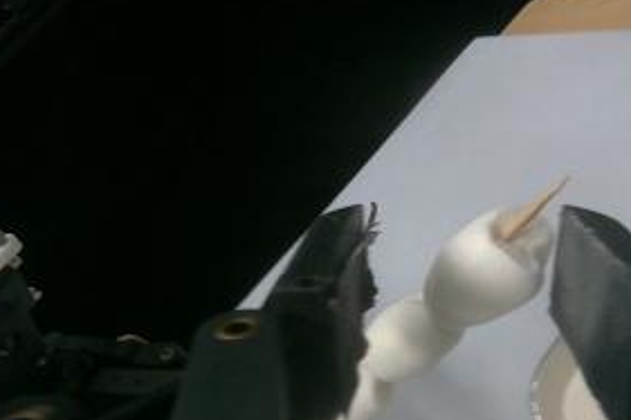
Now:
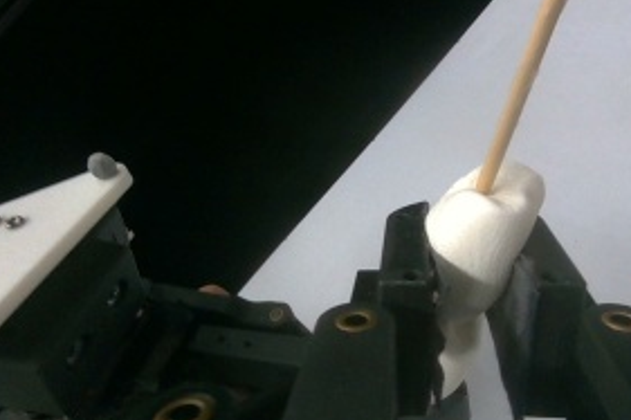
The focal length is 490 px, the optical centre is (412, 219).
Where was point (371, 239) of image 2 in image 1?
hidden
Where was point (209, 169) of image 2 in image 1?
[173, 224]
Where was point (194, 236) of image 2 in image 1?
[154, 290]
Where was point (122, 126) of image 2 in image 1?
[86, 184]
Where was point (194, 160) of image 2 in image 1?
[157, 216]
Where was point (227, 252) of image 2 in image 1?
[188, 305]
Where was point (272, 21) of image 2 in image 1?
[238, 86]
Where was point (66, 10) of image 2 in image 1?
[36, 74]
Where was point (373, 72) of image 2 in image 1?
[334, 133]
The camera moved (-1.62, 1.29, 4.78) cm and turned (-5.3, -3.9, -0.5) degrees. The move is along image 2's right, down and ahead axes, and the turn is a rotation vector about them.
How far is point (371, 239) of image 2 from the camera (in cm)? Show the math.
In image 1: hidden, so can't triangulate
Depth by eye ≈ 37.9 cm
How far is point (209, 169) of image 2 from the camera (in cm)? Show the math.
In image 1: (173, 224)
Lens distortion: small
Corrected for the turn = (173, 224) rotated by (5.3, 3.9, 0.5) degrees = (212, 177)
Parallax in y = 177 - 169 = 8 px, too small to triangulate
Depth by eye ≈ 92.8 cm
